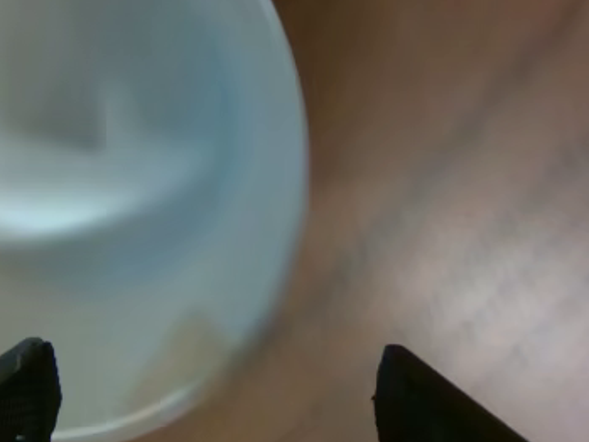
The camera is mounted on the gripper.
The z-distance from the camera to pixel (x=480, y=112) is 13 cm.
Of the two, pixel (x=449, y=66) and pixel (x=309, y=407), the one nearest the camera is pixel (x=449, y=66).
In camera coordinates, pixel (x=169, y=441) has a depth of 16 cm.
